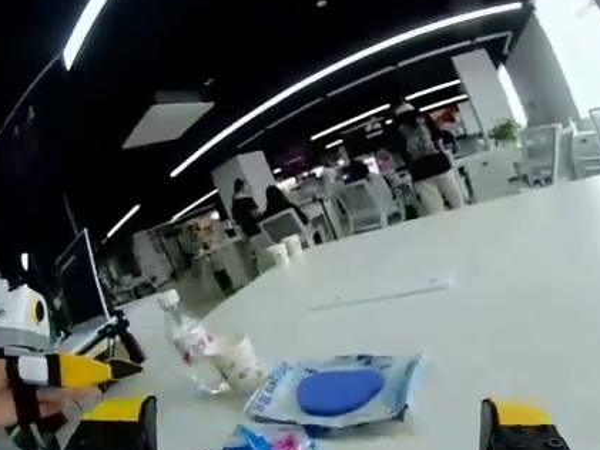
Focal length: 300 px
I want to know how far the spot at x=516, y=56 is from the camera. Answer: 371.6 cm
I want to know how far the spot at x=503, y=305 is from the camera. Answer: 33.0 cm
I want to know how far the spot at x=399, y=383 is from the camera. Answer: 26.9 cm
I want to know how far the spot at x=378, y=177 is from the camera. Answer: 307.7 cm
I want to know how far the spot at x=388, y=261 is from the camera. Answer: 71.9 cm
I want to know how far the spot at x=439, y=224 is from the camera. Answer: 86.4 cm
